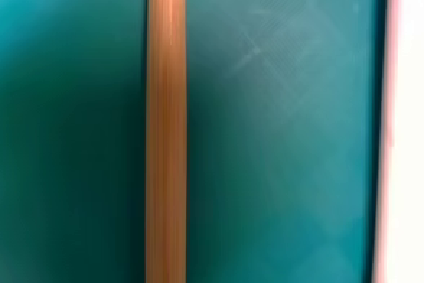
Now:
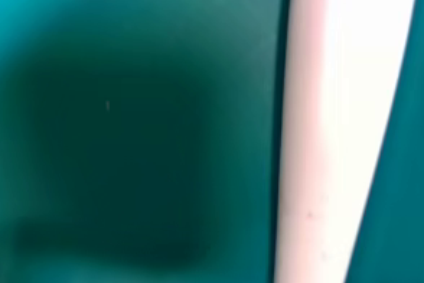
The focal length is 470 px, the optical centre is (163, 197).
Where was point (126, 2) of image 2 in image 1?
out of view
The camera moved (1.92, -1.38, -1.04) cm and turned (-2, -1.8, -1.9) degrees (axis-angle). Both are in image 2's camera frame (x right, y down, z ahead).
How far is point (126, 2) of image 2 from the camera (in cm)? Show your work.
Same point in image 1: out of view, so can't triangulate
Estimated depth ≈ 9.3 cm
